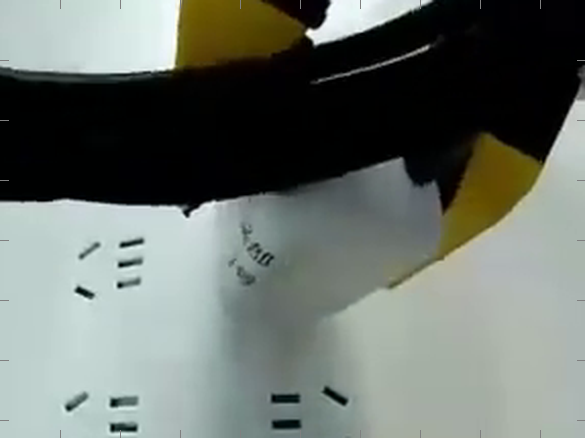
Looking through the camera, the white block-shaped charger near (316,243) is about 0.08 m away.
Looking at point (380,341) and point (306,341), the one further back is point (380,341).
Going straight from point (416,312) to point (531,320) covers 0.06 m.
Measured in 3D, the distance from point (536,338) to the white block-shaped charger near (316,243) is 0.13 m.
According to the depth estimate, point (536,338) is 0.15 m from the camera.
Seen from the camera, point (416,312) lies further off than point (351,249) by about 0.06 m.
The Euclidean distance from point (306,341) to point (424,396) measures 0.06 m.
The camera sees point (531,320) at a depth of 0.16 m.
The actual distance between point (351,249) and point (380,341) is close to 0.07 m.
